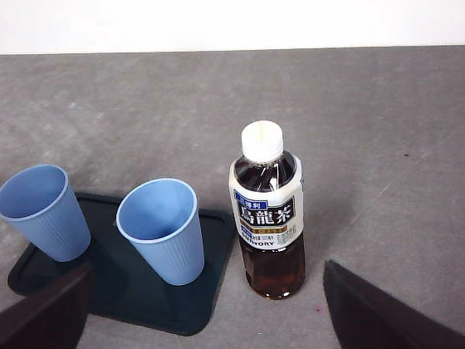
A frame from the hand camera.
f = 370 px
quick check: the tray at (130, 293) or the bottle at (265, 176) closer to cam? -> The bottle is closest.
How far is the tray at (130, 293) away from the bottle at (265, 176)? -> Around 23.7 centimetres, point to point.
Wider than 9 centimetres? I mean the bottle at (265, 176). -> No.
